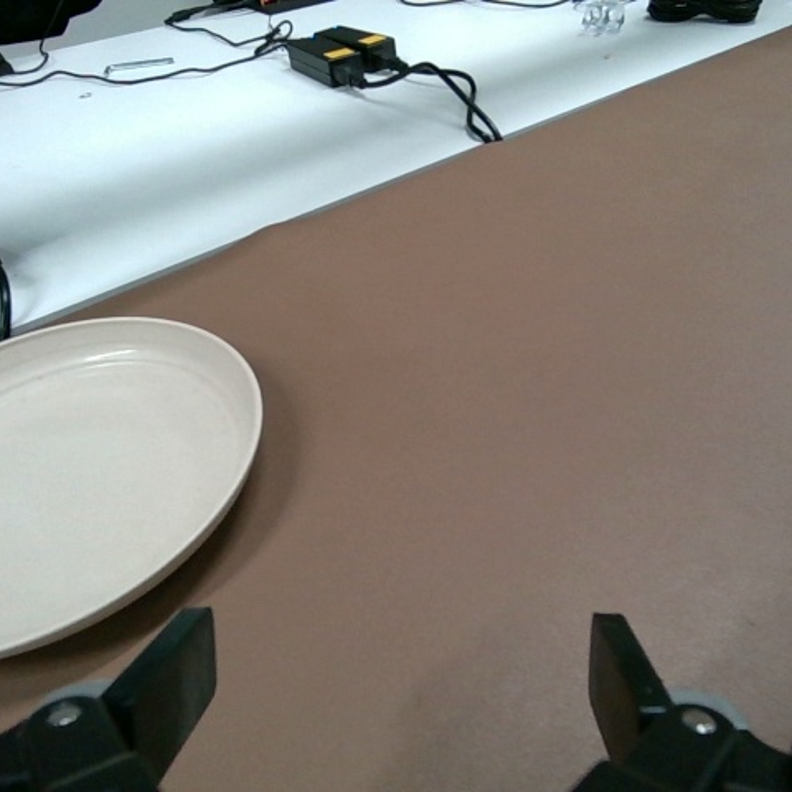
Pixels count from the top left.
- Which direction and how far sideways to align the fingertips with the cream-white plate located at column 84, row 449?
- Left 17 centimeters.
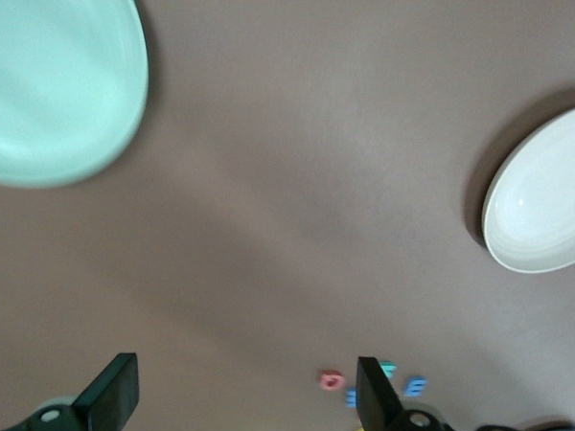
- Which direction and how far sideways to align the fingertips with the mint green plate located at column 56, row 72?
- Left 15 centimeters.
